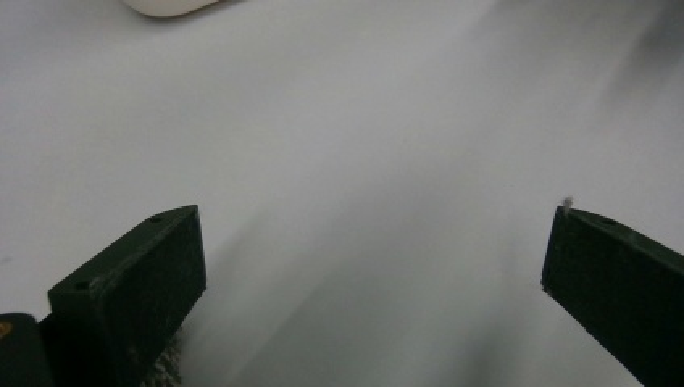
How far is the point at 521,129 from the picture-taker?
0.159 meters

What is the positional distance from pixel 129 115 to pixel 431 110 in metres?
0.155

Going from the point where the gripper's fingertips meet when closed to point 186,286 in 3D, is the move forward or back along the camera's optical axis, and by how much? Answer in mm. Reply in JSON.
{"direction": "back", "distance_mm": 31}

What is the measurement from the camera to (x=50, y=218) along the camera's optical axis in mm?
150

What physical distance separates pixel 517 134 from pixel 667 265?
0.105m

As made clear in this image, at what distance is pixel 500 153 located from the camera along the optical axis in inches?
5.99

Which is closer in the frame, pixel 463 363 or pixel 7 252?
pixel 463 363

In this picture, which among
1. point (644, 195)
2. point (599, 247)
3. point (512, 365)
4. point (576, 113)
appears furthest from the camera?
point (576, 113)

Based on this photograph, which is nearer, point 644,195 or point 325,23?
point 644,195

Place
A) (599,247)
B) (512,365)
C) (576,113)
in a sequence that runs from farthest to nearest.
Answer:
(576,113) > (512,365) > (599,247)

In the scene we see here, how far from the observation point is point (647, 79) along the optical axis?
0.170m

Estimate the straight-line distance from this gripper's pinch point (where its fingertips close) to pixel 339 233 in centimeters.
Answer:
2.7

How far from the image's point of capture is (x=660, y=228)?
0.128 meters

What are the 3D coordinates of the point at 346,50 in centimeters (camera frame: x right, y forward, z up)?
(0.2, 19.9, 8.1)

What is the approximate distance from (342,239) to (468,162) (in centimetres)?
6.5

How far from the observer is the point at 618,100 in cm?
16.4

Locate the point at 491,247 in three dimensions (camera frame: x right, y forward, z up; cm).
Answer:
(5.5, 13.0, -2.0)

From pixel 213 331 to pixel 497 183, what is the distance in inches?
4.83

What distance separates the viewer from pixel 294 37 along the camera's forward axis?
0.209 meters

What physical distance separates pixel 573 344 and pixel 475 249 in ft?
0.136

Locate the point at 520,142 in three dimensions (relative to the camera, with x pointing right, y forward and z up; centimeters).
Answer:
(7.9, 15.5, 2.3)

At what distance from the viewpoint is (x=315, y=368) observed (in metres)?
0.112

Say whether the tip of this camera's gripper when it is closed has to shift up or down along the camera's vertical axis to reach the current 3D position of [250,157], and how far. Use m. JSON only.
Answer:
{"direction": "up", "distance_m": 0.024}

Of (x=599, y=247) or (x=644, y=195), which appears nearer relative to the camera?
(x=599, y=247)

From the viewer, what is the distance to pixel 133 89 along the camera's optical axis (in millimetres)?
193

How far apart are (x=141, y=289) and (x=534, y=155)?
0.152 meters

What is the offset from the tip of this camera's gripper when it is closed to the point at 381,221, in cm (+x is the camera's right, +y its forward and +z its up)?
(0.6, 2.5, -0.4)
